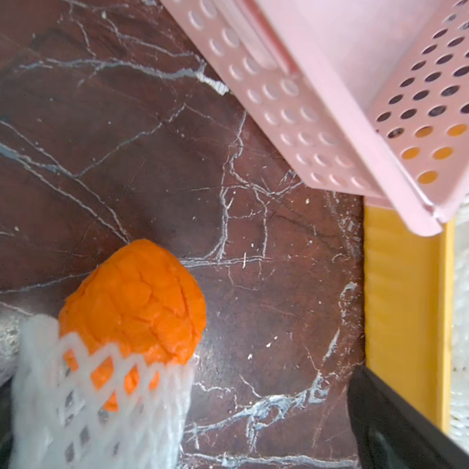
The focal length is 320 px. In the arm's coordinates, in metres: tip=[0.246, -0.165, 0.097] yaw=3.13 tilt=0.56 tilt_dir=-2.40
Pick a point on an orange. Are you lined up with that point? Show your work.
Orange: at (132, 300)
Going straight down, the gripper lands at: (165, 343)
Offset right in the image ≈ -0.010 m
Offset up in the image ≈ 0.015 m
Image right, in the arm's axes = (cos(yaw), sin(yaw)) = (cos(3.13), sin(3.13)) = (-1.000, 0.012)
Image up, in the arm's axes = (-sin(yaw), cos(yaw)) = (-0.012, -1.000)
Move = offset right · image right + offset up · image up = -0.010 · (-1.000, 0.012) + 0.015 · (-0.012, -1.000) = (0.010, -0.015) m
Goal = tip + move = (0.246, -0.165) + (0.010, -0.015) = (0.256, -0.180) m
Length of the move = √(0.010² + (-0.015)²) = 0.018 m
Lined up (within 0.02 m)? 0.018 < 0.02, so yes
